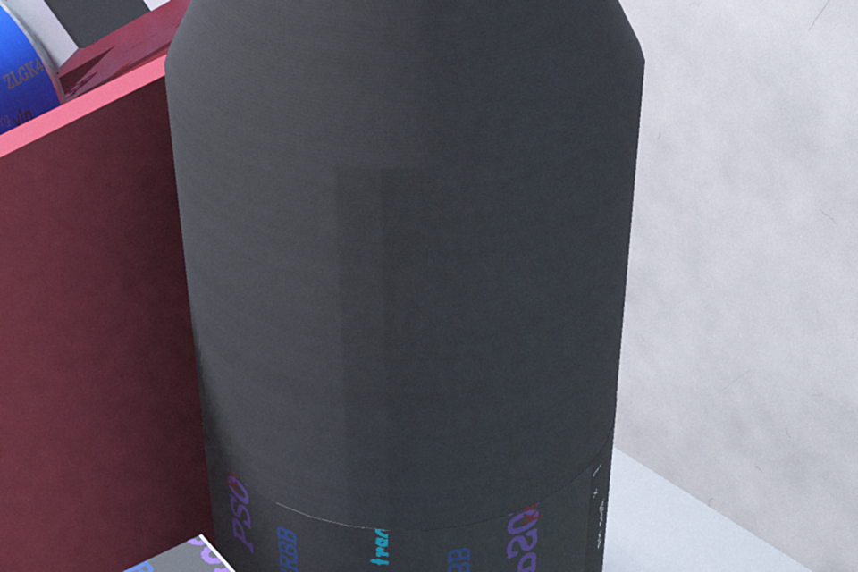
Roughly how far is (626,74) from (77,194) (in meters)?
0.107

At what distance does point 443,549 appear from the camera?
282mm

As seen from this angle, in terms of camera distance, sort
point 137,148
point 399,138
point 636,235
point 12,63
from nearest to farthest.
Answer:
point 399,138, point 137,148, point 12,63, point 636,235

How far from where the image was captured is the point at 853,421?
79.6cm

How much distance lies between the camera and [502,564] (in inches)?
11.36

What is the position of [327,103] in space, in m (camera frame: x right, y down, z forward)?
(-0.016, -0.029, 0.237)

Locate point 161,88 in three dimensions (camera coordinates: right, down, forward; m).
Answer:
(-0.053, -0.039, 0.295)

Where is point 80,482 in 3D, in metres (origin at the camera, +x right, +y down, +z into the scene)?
(-0.074, 0.042, 0.313)

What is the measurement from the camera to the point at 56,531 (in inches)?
12.27

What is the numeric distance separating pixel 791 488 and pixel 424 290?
648 mm

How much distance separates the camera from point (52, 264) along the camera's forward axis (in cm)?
28.5

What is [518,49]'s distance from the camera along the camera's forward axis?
239 millimetres

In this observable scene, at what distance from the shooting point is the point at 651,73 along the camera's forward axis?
81.1cm

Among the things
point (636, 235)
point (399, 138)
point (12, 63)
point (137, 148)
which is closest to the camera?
point (399, 138)

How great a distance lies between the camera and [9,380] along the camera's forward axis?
0.286m

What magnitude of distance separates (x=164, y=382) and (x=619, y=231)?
113 mm

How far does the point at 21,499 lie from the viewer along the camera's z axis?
30.0cm

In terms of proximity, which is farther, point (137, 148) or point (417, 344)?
point (137, 148)

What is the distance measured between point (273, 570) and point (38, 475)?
0.052 meters

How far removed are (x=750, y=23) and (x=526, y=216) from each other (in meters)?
0.535

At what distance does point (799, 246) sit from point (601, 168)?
549mm

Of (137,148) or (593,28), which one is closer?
(593,28)

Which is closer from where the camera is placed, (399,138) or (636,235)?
(399,138)
